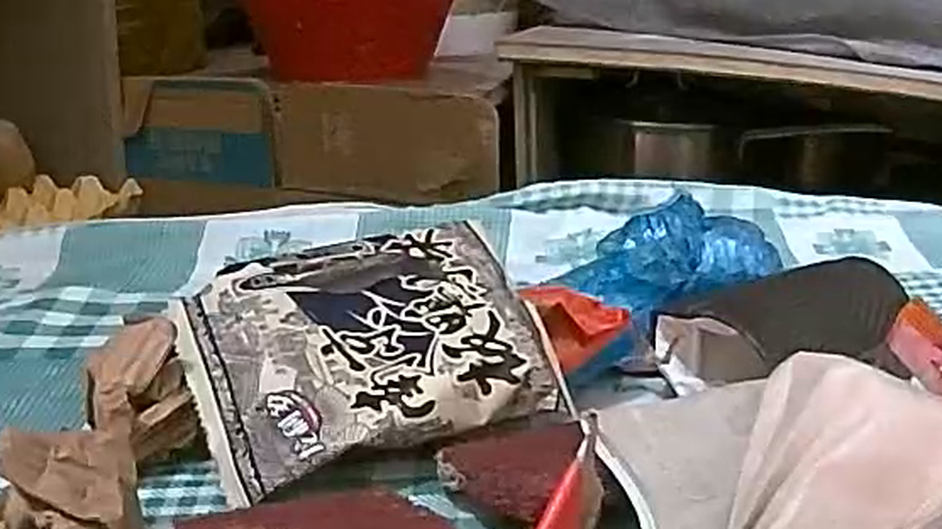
Query: What is the depth value of the blue plastic bag (centimetres)? Leave out the unit. It may not be in the frame, in which case answer NOT_FOUND.
Result: 38.8
